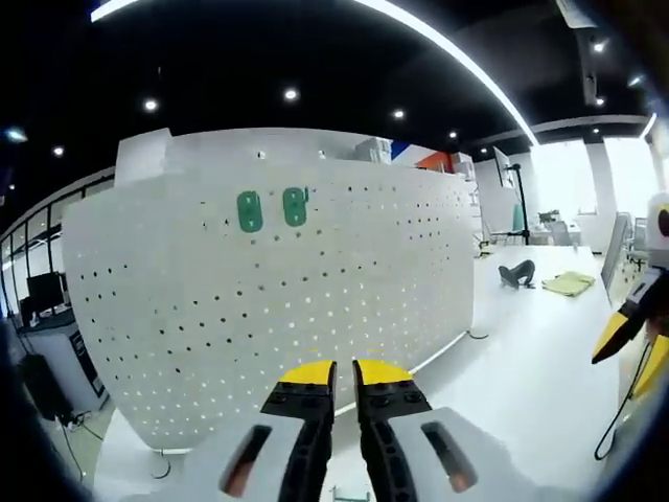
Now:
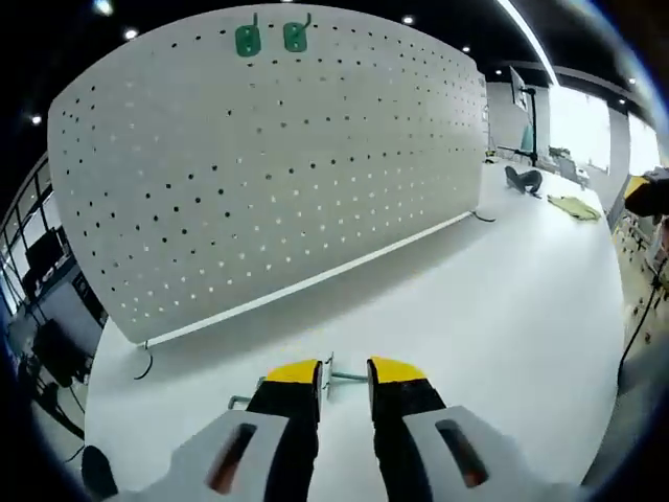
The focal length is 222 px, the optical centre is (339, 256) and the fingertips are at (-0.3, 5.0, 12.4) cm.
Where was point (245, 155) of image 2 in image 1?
[250, 312]
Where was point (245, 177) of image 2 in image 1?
[251, 329]
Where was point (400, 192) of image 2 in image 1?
[396, 328]
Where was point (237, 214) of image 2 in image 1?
[245, 361]
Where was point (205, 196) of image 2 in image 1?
[214, 343]
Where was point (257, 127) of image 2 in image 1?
[259, 285]
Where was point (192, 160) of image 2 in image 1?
[202, 312]
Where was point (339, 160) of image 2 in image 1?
[336, 312]
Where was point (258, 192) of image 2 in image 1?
[264, 343]
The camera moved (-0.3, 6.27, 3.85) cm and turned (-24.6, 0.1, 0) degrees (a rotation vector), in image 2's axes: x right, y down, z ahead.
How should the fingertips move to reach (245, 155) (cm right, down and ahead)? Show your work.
In image 1: (250, 312)
Lens distortion: too large to triangulate
Depth by eye ≈ 19.0 cm
Right of the camera ≈ -9.4 cm
Down from the camera ≈ -10.1 cm
Offset = (right, down, depth) - fingertips = (-9.4, -10.1, 19.0) - (-0.3, 5.0, 12.4) = (-9.1, -15.1, 6.6) cm
Is that point where the fingertips would close? no
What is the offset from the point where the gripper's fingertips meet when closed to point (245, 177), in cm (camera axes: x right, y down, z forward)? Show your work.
In image 1: (251, 329)
Lens distortion: too large to triangulate
Depth by eye ≈ 20.0 cm
Right of the camera ≈ -9.6 cm
Down from the camera ≈ -8.0 cm
Offset = (right, down, depth) - fingertips = (-9.6, -8.0, 20.0) - (-0.3, 5.0, 12.4) = (-9.3, -13.0, 7.6) cm
Is that point where the fingertips would close? no
